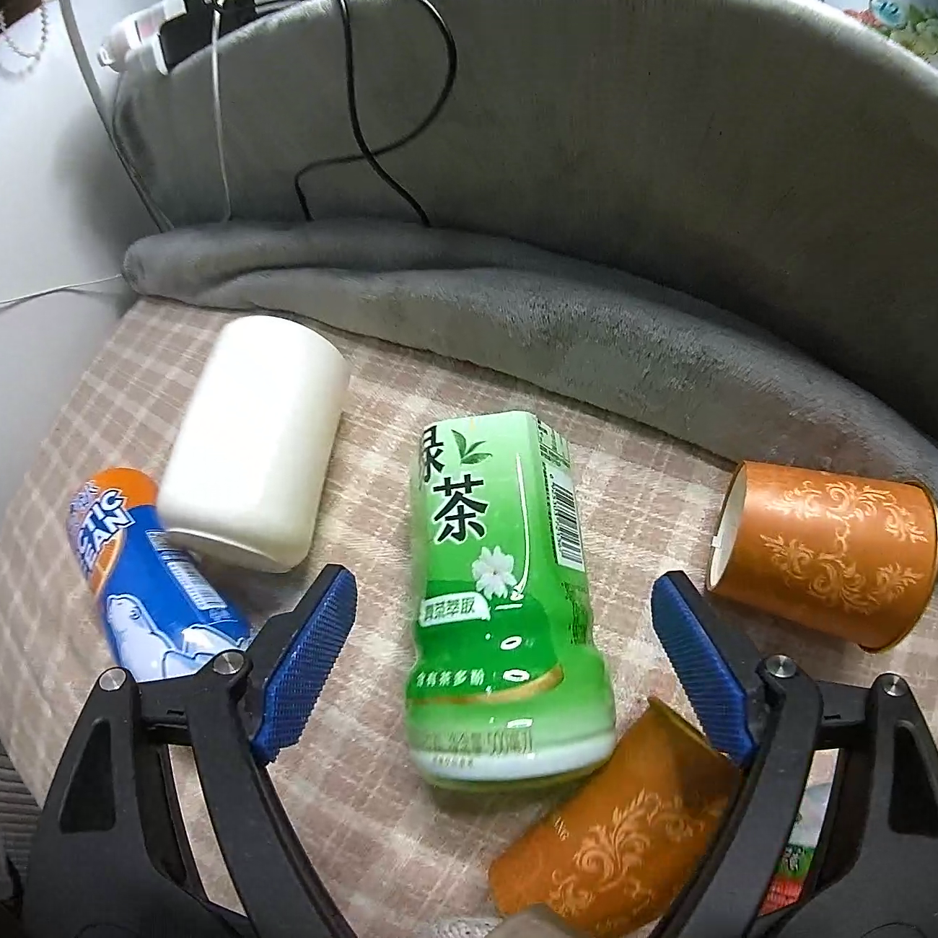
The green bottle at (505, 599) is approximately 2 inches in width.
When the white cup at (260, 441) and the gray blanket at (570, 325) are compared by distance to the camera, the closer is the white cup.
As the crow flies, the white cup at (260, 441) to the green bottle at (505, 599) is 4 inches.
